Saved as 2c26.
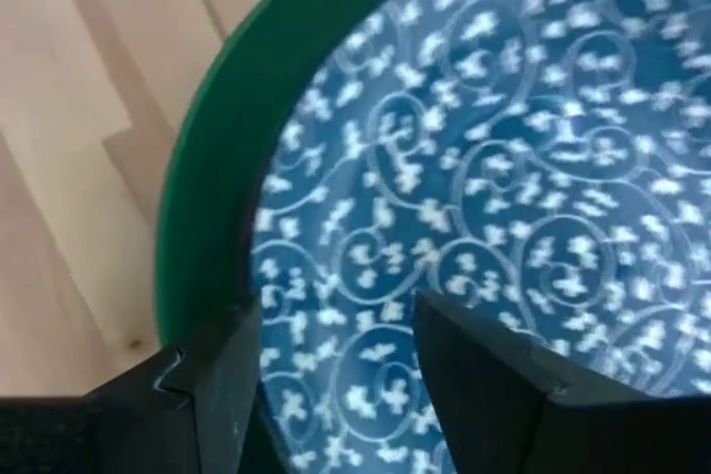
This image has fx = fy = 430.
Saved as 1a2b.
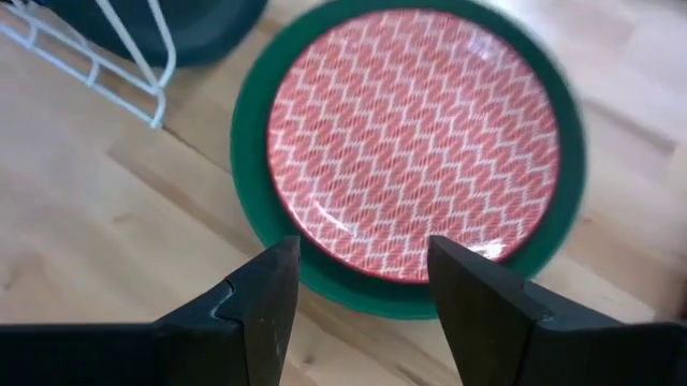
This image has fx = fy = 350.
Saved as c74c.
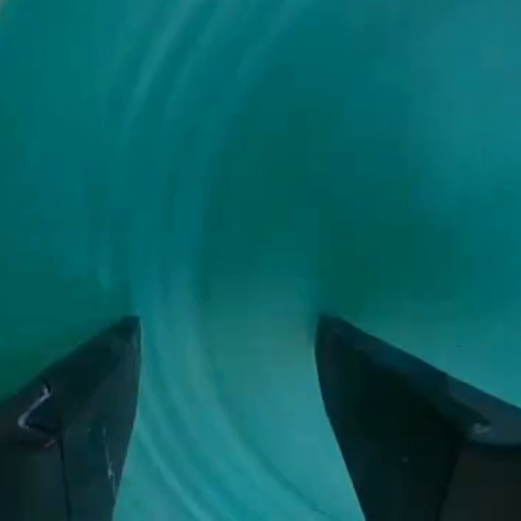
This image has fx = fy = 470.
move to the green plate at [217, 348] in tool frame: left by 0.6cm / down by 0.6cm / forward by 0.4cm
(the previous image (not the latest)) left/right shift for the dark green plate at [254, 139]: left by 7.4cm
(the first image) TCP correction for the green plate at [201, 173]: left by 4.1cm / up by 2.9cm
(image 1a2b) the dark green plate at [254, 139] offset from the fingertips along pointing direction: 15.3cm
